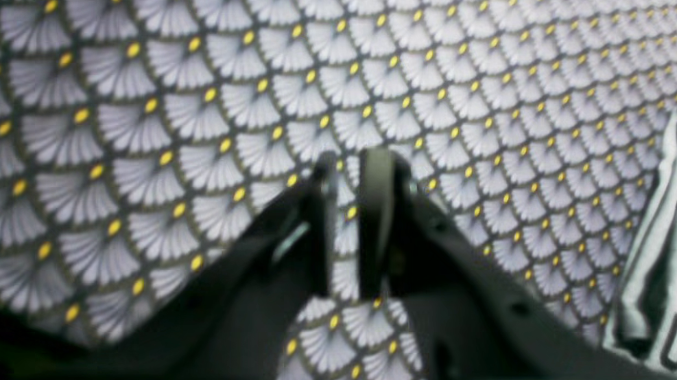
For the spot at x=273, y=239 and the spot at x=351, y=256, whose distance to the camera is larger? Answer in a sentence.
The spot at x=351, y=256 is deeper.
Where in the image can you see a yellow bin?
I can't answer that: there isn't a yellow bin in the photo.
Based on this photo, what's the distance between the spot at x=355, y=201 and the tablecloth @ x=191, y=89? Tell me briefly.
Looks like 0.106 m.
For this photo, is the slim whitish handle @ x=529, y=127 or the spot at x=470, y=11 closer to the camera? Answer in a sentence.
There isn't a slim whitish handle in this view.
